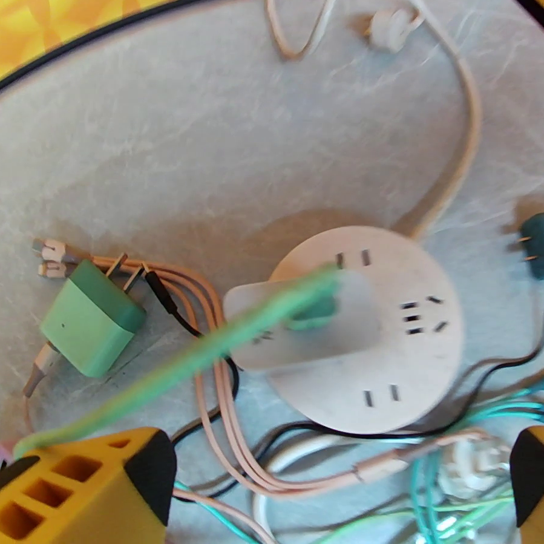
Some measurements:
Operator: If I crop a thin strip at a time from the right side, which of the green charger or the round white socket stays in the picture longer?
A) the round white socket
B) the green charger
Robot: B)
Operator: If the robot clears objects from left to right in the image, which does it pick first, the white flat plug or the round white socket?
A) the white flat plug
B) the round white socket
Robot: A)
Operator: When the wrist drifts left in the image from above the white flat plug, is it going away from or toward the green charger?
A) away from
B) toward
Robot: B)
